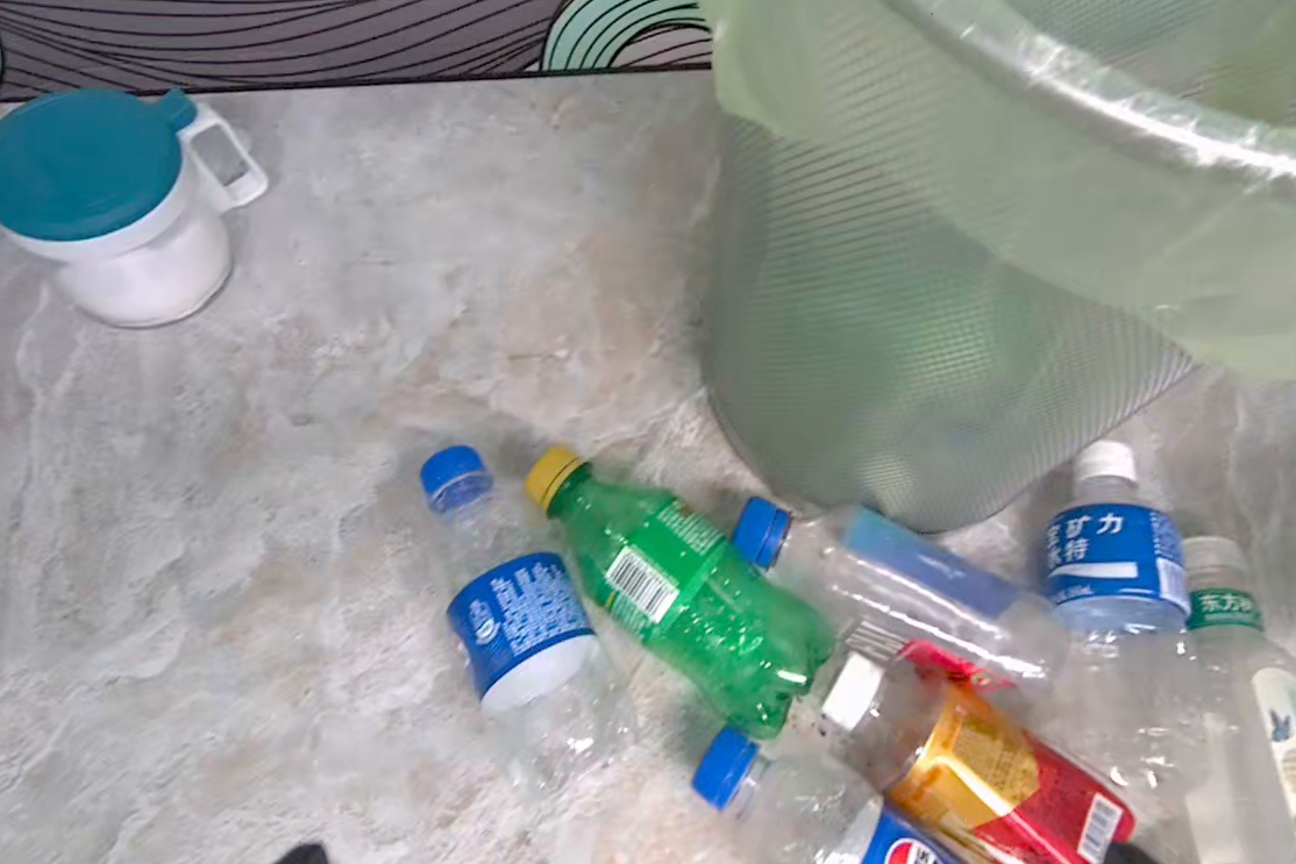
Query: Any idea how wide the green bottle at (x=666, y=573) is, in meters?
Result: 0.057
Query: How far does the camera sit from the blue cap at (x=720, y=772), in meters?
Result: 0.332
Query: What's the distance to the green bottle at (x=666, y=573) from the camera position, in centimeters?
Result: 34.4
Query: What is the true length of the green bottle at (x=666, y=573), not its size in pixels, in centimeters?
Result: 15.7
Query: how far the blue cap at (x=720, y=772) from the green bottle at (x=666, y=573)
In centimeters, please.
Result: 8.1
